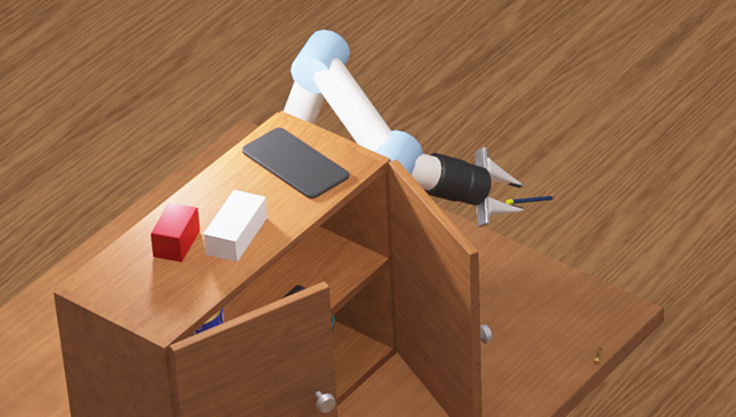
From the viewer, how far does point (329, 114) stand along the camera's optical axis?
6.12 m

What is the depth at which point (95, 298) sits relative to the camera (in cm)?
399.3

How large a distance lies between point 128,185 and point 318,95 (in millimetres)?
1572

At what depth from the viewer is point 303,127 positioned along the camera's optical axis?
4271mm

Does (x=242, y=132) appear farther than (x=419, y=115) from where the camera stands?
No

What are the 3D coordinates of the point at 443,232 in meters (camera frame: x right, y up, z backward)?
(0.105, -0.033, -4.094)

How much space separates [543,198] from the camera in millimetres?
4469

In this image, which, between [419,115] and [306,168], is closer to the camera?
[306,168]

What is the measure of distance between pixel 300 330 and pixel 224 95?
222.2 cm

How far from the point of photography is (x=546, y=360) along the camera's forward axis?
4405mm

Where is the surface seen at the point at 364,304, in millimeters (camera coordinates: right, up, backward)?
(-6, -143, -4406)

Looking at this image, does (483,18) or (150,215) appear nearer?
(150,215)

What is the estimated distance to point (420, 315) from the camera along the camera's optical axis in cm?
428.6

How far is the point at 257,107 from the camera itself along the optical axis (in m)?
6.15

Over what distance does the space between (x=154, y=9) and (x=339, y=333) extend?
2127 mm

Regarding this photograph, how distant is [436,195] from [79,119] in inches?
76.18

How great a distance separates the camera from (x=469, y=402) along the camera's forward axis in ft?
13.84
